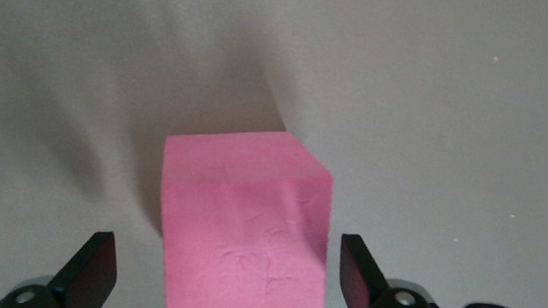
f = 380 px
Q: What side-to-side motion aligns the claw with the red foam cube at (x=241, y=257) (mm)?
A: Right: 7 millimeters
